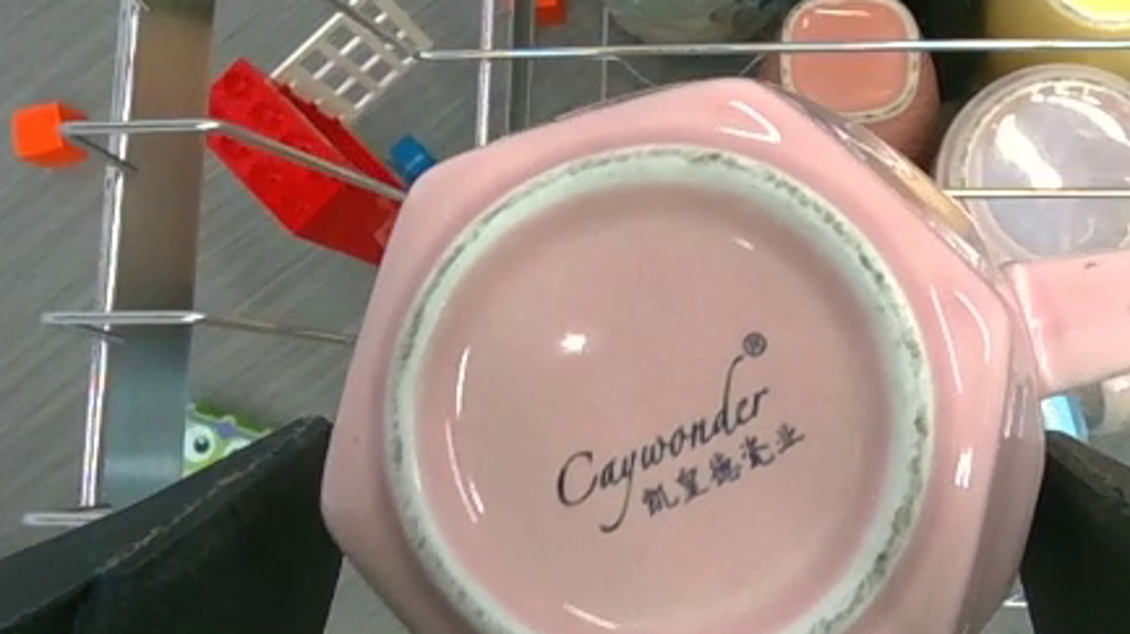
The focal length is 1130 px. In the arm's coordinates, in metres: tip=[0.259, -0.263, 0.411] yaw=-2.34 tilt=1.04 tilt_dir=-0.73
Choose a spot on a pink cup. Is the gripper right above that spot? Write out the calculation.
Pink cup: at (677, 489)
Where the gripper would land: (677, 434)
Gap right in the picture ≈ 0.004 m
Gap up in the picture ≈ -0.007 m
Picture right, in the arm's axes = (cos(yaw), sin(yaw)) = (cos(-2.34), sin(-2.34)) = (-0.696, -0.718)
Picture up, in the arm's axes = (-sin(yaw), cos(yaw)) = (0.718, -0.696)
Move = gap right × picture right + gap up × picture up = 0.004 × (-0.696, -0.718) + (-0.007) × (0.718, -0.696) = (-0.008, 0.002) m
Goal = tip + move = (0.259, -0.263) + (-0.008, 0.002) = (0.251, -0.261) m
Length of the move = √((-0.008)² + 0.002²) = 0.008 m
Lined up (within 0.02 m)? 0.008 < 0.02, so yes
